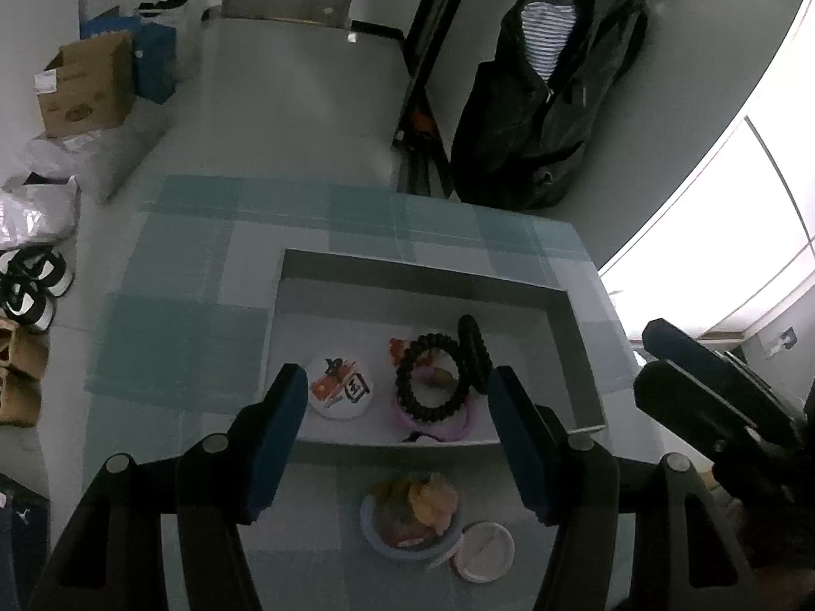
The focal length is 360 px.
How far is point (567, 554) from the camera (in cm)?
4.2
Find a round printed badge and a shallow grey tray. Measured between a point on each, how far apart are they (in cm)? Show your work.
Round printed badge: pixel (337, 387), depth ~ 19.2 cm
Shallow grey tray: pixel (424, 275), depth ~ 19.6 cm
Gap in the image plane ~ 7.9 cm
Depth gap = 19.6 - 19.2 = 0.4 cm
Distance = sqrt(gap in the image plane**2 + depth gap**2) = sqrt(7.9**2 + 0.4**2) = 7.9 cm
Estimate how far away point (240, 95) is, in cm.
107.0
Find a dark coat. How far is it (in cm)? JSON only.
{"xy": [559, 93], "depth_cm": 39.5}
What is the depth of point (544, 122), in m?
0.431
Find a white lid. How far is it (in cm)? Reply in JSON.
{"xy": [482, 549], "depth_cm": 15.9}
